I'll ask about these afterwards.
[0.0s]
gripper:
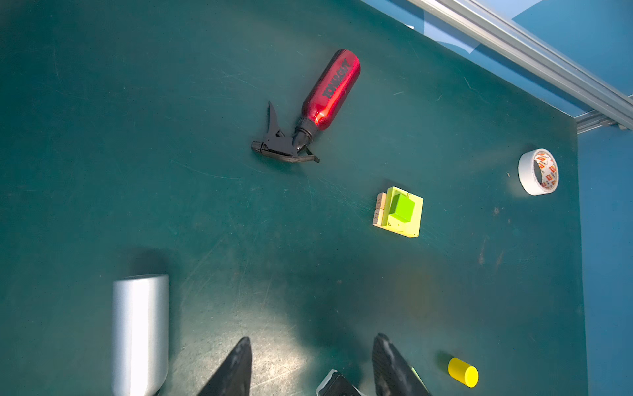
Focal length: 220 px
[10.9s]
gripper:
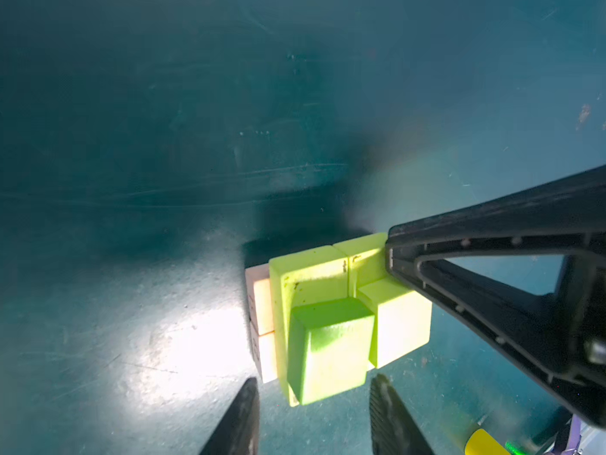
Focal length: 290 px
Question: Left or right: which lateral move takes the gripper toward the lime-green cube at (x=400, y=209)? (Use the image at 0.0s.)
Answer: Right.

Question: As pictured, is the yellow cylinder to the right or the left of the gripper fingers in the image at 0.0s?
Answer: Right.

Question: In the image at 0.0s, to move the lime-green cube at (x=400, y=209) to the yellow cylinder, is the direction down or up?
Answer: Down.

